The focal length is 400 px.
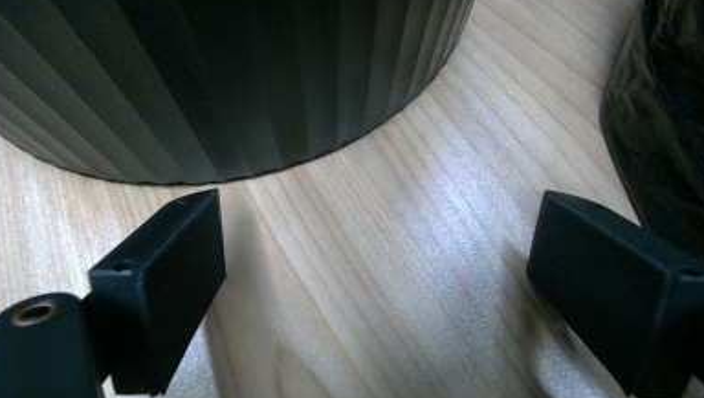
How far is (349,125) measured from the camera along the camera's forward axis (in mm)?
114

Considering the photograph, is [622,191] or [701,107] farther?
[622,191]

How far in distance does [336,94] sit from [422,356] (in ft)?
0.22

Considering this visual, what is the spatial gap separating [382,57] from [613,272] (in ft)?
0.22

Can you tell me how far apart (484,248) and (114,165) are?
4.00 inches

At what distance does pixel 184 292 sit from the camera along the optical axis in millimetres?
70

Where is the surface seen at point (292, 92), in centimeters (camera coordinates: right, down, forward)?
(-1.4, -2.5, 9.2)

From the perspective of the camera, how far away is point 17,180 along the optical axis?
11.5 centimetres

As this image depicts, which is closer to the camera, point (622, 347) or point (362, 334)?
point (622, 347)

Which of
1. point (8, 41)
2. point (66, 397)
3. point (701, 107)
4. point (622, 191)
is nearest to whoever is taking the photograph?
point (66, 397)

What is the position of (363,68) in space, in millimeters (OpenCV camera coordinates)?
(3, -32, 97)

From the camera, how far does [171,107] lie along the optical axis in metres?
0.08

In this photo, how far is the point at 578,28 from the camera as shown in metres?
0.15

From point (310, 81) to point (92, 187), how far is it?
7.4 cm

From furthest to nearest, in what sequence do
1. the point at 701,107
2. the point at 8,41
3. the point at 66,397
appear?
the point at 701,107
the point at 8,41
the point at 66,397

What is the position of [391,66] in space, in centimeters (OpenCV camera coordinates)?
(1.0, -3.4, 10.3)

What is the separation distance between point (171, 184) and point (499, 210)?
0.09 metres

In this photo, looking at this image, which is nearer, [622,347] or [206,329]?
[622,347]

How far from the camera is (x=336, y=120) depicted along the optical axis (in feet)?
0.35

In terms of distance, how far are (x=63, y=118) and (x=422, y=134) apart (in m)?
0.09

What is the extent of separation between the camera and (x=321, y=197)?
0.11 metres

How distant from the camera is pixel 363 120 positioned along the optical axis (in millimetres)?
115

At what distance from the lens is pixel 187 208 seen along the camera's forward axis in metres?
0.07
